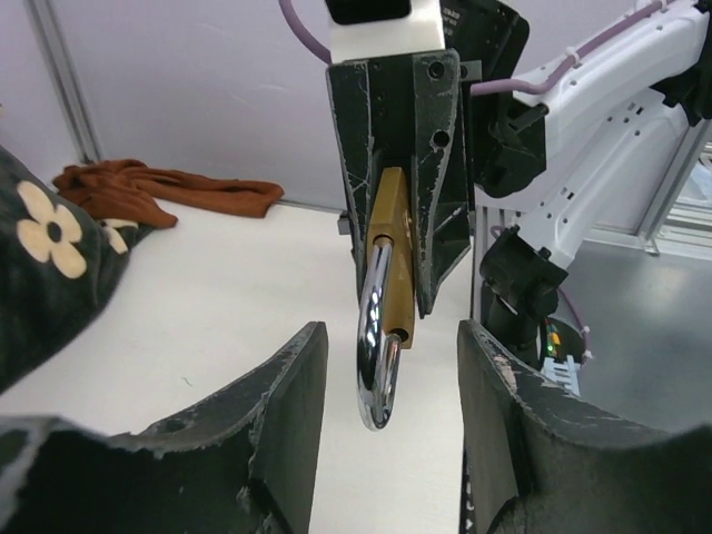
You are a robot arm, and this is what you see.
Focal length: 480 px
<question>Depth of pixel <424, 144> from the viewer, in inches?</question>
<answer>8.7 inches</answer>
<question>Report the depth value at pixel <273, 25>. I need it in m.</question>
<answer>0.730 meters</answer>
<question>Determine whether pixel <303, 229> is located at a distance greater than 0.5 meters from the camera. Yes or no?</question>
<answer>Yes</answer>
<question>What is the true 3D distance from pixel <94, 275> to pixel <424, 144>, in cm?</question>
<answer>51.9 centimeters</answer>
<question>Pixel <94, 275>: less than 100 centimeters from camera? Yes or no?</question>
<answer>Yes</answer>
